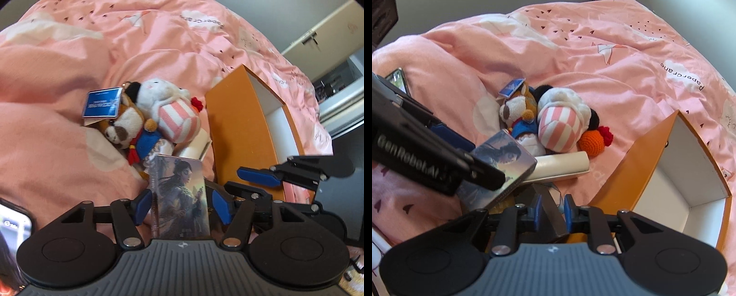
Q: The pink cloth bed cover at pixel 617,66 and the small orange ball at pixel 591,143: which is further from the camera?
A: The pink cloth bed cover sits farther back.
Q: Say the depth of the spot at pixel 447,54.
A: 0.218 m or so.
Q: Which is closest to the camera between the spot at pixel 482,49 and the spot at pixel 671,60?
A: Should be the spot at pixel 482,49.
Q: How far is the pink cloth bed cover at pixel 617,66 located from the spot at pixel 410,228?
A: Just about 0.483 m.
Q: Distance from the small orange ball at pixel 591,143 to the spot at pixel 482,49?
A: Roughly 0.244 m.
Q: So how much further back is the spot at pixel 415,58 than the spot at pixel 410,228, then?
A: by 0.053 m
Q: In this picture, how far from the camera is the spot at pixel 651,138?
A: Roughly 0.243 m.
